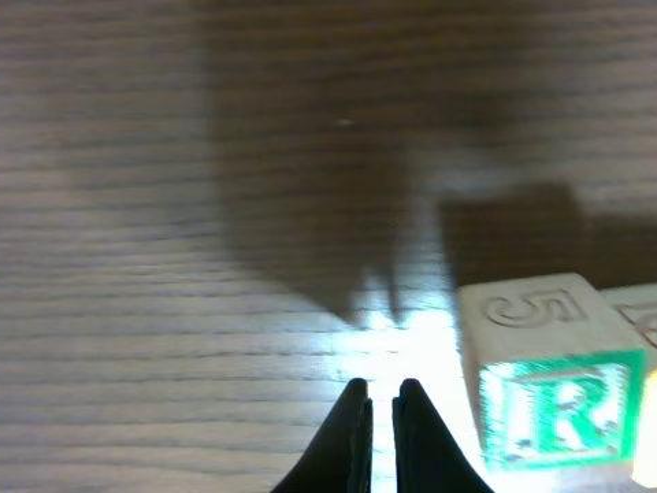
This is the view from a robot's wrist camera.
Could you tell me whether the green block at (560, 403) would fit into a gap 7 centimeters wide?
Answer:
yep
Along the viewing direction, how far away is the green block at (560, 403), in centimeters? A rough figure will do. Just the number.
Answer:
8
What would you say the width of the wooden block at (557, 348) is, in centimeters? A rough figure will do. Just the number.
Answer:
3
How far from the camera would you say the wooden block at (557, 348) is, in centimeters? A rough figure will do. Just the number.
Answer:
8
